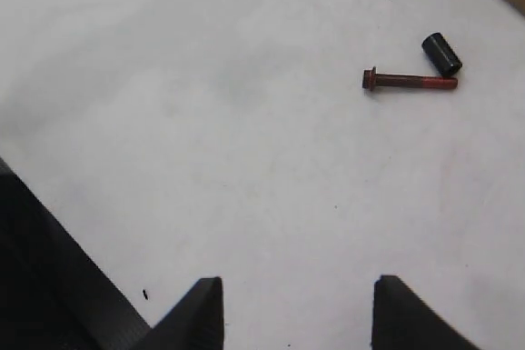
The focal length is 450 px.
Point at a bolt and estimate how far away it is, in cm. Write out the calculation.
Location: (372, 79)
Edge pixels: (363, 78), (455, 78)
Apparent size = 455 - 363 = 92 px
Physical size ~ 7.3 cm
Depth = focal length * physical size / apparent size = 450 * 7.3 / 92 = 35.7 cm
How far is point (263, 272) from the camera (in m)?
0.350
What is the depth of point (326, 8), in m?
0.419
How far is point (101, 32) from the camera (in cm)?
46.3
